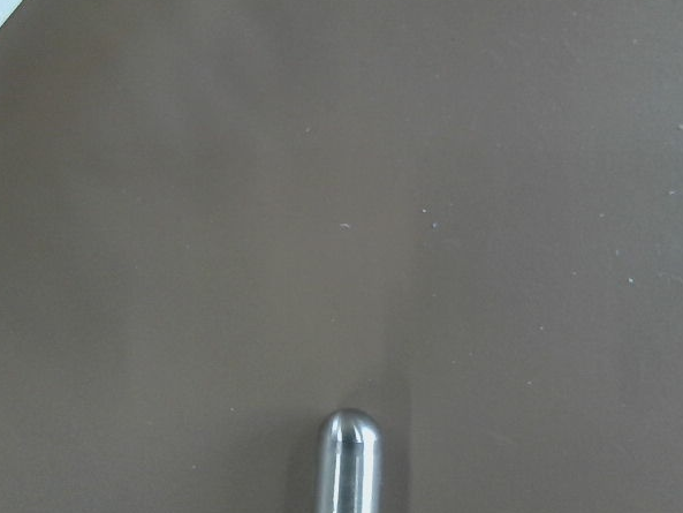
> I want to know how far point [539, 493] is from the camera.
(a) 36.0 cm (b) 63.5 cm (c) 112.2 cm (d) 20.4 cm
d
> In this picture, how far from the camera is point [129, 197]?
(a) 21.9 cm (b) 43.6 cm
a
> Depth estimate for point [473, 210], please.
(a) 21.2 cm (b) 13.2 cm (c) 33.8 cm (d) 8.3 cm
a
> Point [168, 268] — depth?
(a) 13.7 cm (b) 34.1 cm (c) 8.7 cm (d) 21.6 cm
d
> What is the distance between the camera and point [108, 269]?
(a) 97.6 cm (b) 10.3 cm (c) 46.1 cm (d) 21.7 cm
d
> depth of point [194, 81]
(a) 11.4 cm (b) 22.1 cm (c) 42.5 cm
b
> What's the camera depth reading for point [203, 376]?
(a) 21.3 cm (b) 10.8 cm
a
